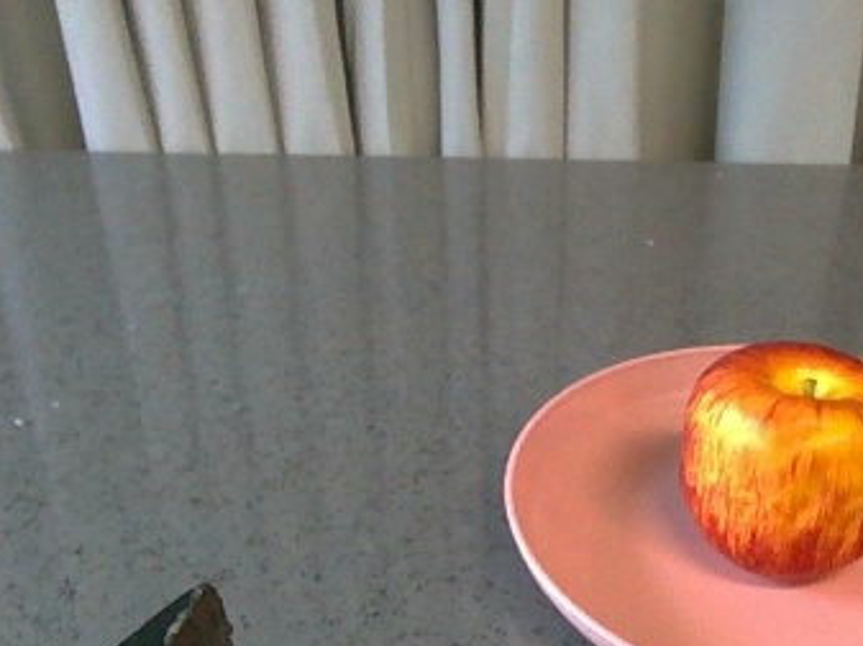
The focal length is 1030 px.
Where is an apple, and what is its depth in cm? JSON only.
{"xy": [797, 426], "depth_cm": 29.3}
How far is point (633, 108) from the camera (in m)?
0.698
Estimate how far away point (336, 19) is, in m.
0.672
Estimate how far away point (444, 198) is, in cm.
65.1
